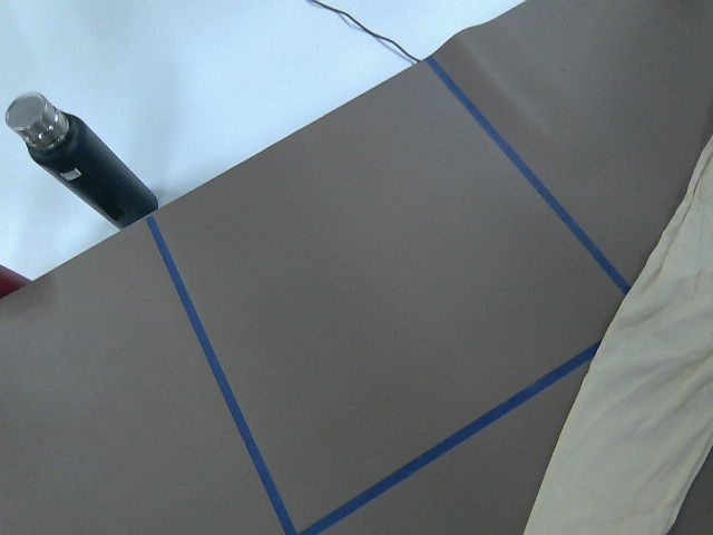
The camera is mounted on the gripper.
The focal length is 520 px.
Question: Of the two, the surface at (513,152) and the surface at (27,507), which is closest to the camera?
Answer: the surface at (27,507)

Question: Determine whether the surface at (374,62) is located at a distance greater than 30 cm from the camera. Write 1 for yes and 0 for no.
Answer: 1

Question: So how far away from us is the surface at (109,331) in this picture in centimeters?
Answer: 59.6 cm

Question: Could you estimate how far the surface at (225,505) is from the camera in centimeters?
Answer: 50.3 cm

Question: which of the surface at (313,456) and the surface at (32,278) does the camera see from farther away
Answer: the surface at (32,278)

